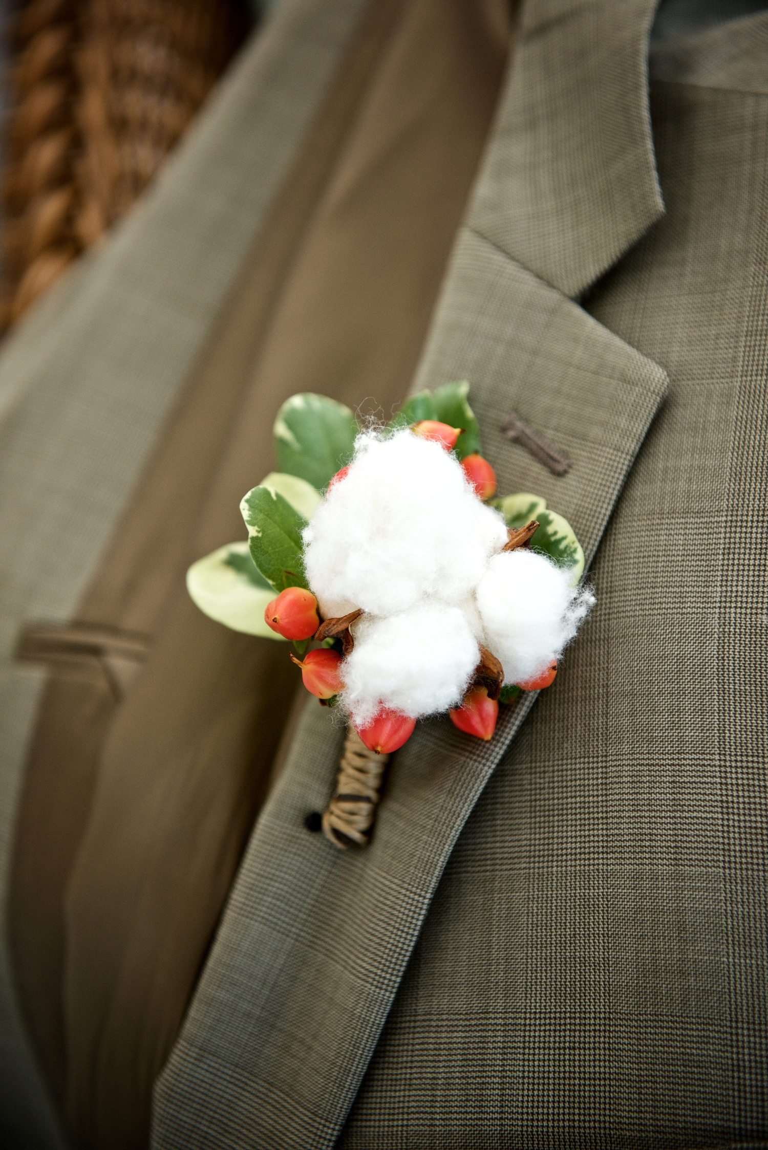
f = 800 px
(1) Is the breadth of the green leaf located at (274, 536) smaller than 4 cm?
Solution: Yes.
(2) How wide should I open the fingers to get around the boutonniere in cm?
Solution: I'd estimate 10.1 cm.
(3) How wide does the hand have to open to take the white cotton puff located at (398, 530) in cm?
Solution: Roughly 4.8 cm.
